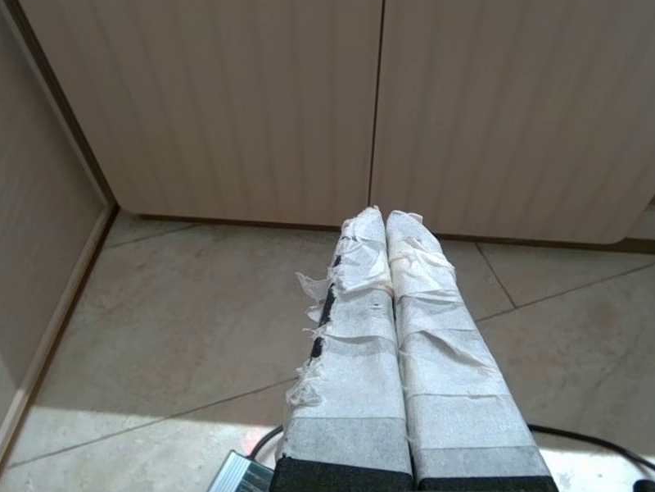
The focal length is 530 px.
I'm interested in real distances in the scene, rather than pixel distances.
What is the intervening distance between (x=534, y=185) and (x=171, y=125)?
1.758 ft

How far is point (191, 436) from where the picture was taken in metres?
0.74

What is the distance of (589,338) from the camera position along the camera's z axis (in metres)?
0.83

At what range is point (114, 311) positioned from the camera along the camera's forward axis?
2.868 feet

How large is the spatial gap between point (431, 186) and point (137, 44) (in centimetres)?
44.7

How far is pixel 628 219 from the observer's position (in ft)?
2.73

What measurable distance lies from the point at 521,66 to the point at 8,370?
0.78 metres

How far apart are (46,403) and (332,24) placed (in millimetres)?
654

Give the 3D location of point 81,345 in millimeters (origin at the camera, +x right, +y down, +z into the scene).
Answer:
(-383, 156, 835)

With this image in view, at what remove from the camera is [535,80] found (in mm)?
651

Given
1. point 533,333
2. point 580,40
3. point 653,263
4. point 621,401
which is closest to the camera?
point 580,40

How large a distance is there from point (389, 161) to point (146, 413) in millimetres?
504

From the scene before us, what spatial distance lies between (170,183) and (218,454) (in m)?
0.42

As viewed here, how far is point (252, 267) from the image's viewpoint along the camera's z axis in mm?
927

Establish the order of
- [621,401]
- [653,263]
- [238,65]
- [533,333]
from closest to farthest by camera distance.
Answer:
[238,65] < [621,401] < [533,333] < [653,263]

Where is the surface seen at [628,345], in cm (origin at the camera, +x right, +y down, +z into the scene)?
(47.4, 15.7, 82.3)

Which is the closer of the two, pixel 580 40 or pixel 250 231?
pixel 580 40

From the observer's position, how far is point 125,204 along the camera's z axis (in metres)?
0.93

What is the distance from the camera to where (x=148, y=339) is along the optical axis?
840 mm

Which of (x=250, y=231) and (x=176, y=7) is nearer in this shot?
(x=176, y=7)

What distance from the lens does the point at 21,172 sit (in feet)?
2.44

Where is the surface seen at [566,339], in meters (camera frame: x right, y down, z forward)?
(0.378, 0.148, 0.832)

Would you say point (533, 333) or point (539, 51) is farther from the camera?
point (533, 333)
